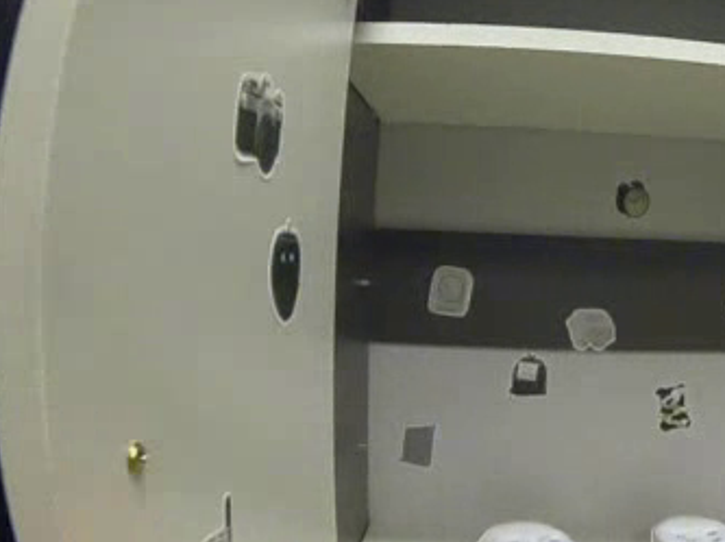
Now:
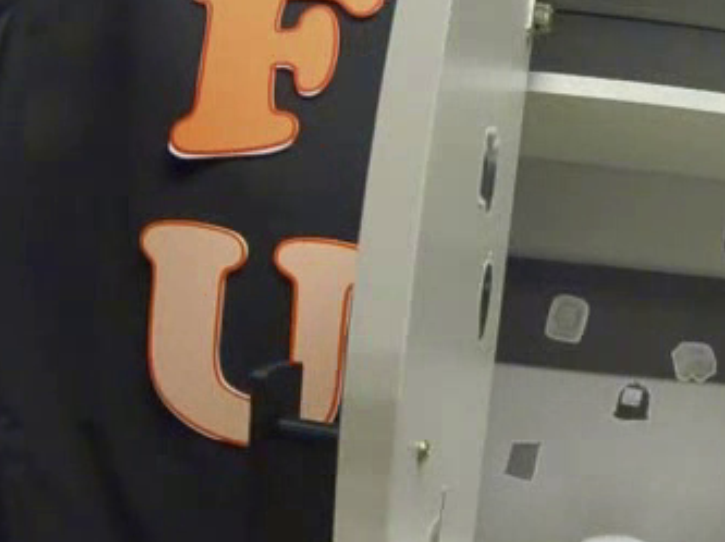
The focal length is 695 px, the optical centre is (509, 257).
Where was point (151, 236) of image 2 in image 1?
hidden
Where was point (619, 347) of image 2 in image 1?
[509, 318]
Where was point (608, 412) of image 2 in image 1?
[504, 389]
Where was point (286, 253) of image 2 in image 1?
hidden
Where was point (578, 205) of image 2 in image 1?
[450, 168]
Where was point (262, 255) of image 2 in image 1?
hidden
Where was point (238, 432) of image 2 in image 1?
hidden
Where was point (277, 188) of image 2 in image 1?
hidden
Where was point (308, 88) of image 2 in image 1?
hidden
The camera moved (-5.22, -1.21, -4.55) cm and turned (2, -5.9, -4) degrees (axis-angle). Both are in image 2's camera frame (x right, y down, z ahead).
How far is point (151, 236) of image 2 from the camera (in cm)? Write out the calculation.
Same point in image 1: hidden, so can't triangulate
Depth ≈ 84.3 cm
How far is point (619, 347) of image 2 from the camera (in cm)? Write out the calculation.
Same point in image 1: (509, 318)
Lens distortion: too large to triangulate
Depth ≈ 70.3 cm
